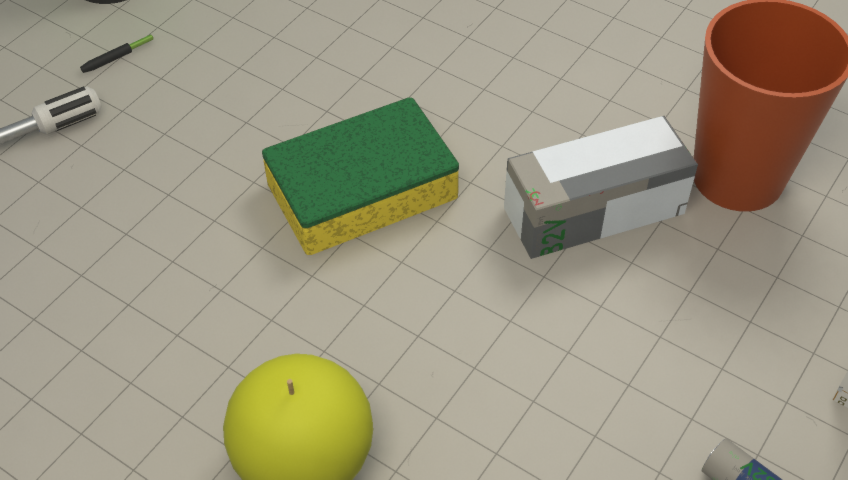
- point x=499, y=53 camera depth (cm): 77
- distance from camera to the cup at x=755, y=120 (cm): 61
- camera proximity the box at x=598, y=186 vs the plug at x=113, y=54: box
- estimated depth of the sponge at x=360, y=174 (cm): 66
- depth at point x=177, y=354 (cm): 62
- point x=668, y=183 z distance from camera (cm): 65
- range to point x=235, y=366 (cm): 61
